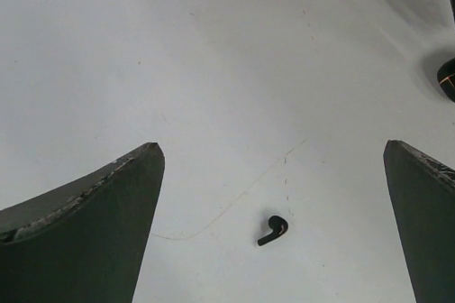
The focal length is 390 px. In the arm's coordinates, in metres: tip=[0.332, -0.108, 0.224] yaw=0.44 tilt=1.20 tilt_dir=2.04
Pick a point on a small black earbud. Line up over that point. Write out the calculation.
Small black earbud: pixel (277, 223)
Spot straight below the gripper: (292, 200)
Offset right in the image ≈ -0.013 m
Offset up in the image ≈ -0.020 m
Image right, in the arm's axes = (cos(yaw), sin(yaw)) = (cos(0.44), sin(0.44)) = (0.905, 0.426)
Image up, in the arm's axes = (-sin(yaw), cos(yaw)) = (-0.426, 0.905)
Move = offset right × image right + offset up × image up = -0.013 × (0.905, 0.426) + (-0.020) × (-0.426, 0.905) = (-0.003, -0.024) m
New position = tip + move = (0.332, -0.108) + (-0.003, -0.024) = (0.329, -0.132) m
Distance to move = √((-0.003)² + (-0.024)²) = 0.024 m
Already lined up (within 0.02 m)? 0.024 ≥ 0.02, so no
